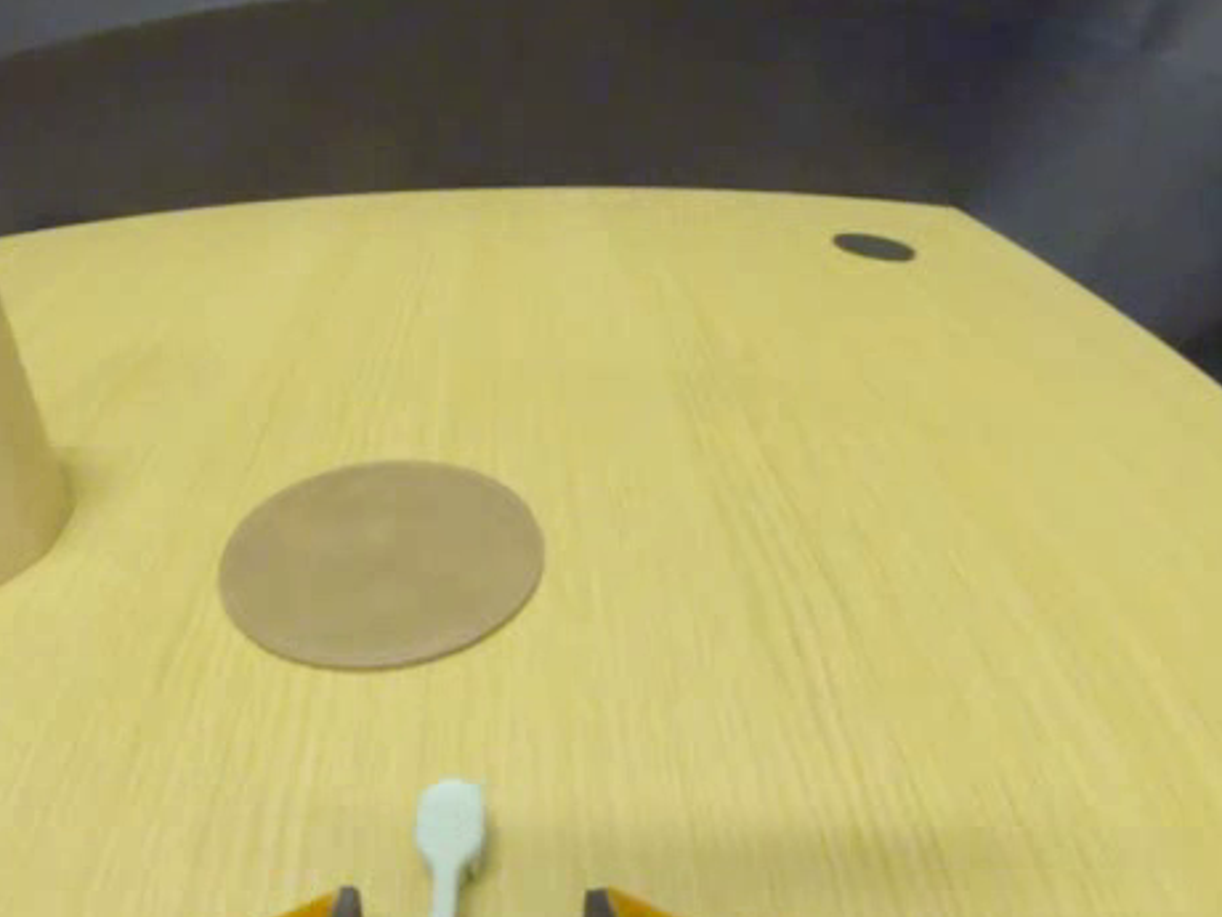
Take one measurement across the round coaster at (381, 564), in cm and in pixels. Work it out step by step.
Real span ≈ 9.1 cm
Edges: (221, 566), (540, 566)
Span in the image = 540 − 221 = 319 px
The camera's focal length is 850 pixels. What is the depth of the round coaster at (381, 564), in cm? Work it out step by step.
Depth = focal length × real span / span in the image = 850 × 9.1 / 319 = 24.2 cm
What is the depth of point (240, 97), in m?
0.515
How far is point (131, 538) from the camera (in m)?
0.251
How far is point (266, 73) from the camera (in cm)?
50.2
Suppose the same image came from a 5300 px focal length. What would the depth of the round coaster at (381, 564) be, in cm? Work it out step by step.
Depth = focal length × real span / span in the image = 5300 × 9.1 / 319 = 151.2 cm
